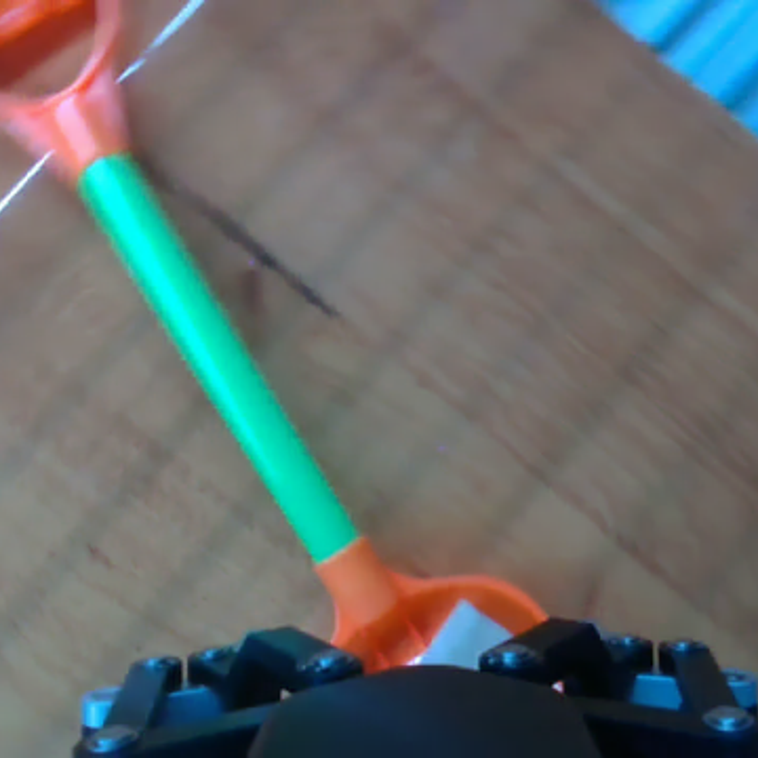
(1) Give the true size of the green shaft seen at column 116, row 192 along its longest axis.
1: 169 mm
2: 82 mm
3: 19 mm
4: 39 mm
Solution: 1
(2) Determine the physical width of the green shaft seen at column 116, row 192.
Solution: 21 mm
